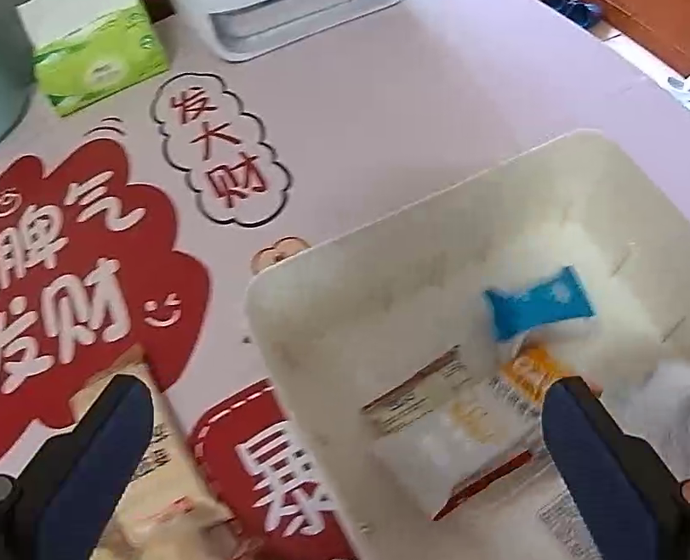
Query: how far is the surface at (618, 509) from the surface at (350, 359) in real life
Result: 24.2 cm
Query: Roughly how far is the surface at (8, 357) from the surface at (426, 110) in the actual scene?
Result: 39.6 cm
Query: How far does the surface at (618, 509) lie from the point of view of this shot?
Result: 7.6 cm
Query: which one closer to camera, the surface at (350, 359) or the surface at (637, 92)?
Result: the surface at (350, 359)
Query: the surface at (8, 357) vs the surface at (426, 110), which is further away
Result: the surface at (426, 110)
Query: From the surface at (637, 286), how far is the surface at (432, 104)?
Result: 23.3 cm
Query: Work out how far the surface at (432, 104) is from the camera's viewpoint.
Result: 43.4 cm
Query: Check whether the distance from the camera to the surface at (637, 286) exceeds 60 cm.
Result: nope
